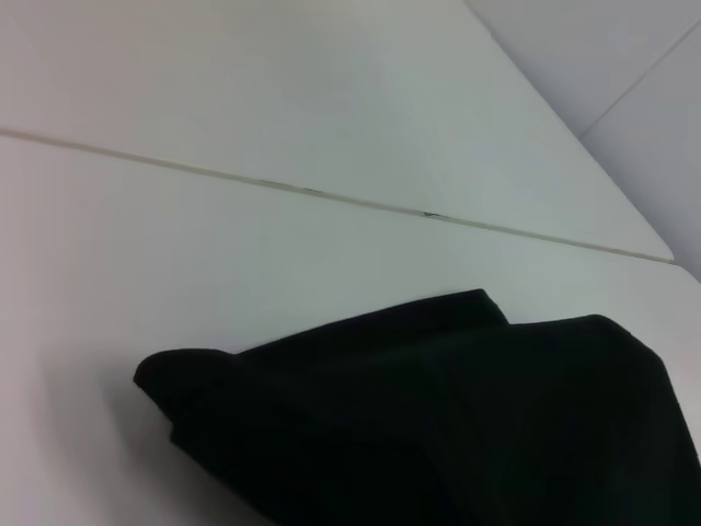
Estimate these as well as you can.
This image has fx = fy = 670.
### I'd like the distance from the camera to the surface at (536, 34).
roughly 93 cm

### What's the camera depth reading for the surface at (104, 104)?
roughly 32 cm

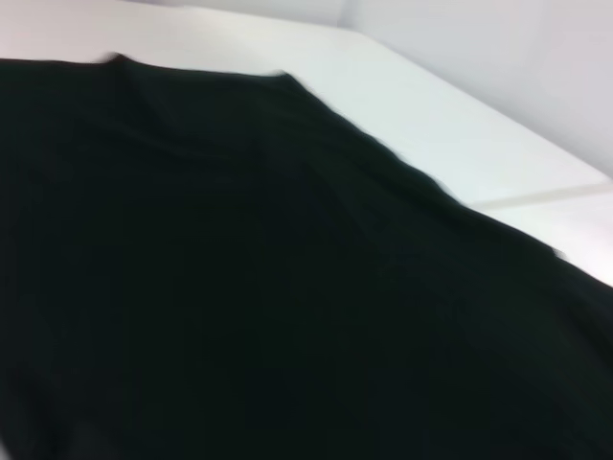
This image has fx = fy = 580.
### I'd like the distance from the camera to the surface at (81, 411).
roughly 26 cm

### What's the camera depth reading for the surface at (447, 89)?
roughly 97 cm

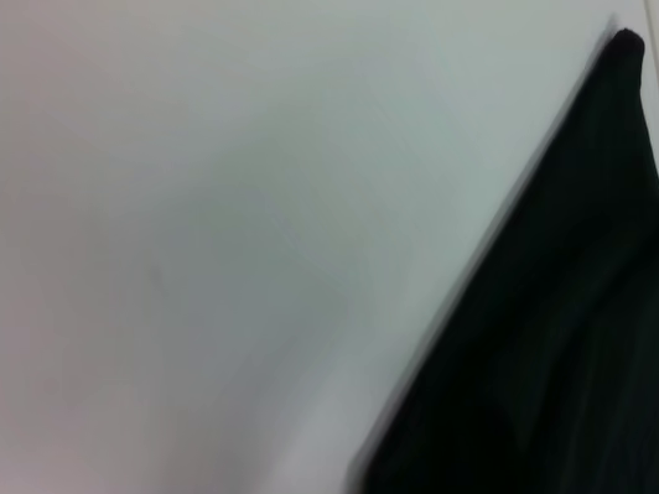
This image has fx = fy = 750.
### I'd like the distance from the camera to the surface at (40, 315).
roughly 11 cm

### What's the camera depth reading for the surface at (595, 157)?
roughly 26 cm

